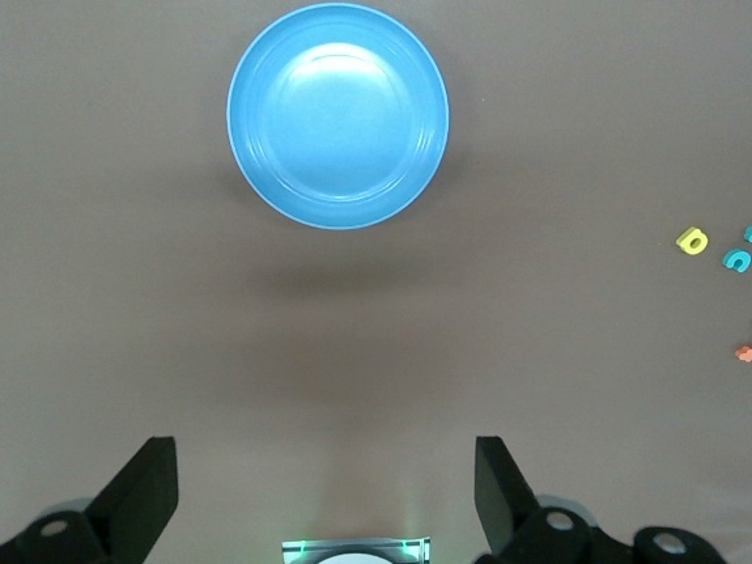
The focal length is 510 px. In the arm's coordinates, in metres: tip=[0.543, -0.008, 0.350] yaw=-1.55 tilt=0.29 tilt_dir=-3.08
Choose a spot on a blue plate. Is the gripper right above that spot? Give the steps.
Blue plate: at (339, 114)
Spot straight below the gripper: (343, 185)
Gap right in the picture ≈ -0.002 m
Gap up in the picture ≈ 0.066 m
Picture right, in the arm's axes = (cos(yaw), sin(yaw)) = (cos(-1.55), sin(-1.55)) = (0.021, -1.000)
Picture up, in the arm's axes = (-sin(yaw), cos(yaw)) = (1.000, 0.021)
Move = gap right × picture right + gap up × picture up = -0.002 × (0.021, -1.000) + 0.066 × (1.000, 0.021) = (0.066, 0.003) m
New position = tip + move = (0.543, -0.008) + (0.066, 0.003) = (0.609, -0.005) m
Distance to move = √(0.066² + 0.003²) = 0.066 m
Lined up (within 0.02 m)? 0.066 ≥ 0.02, so no
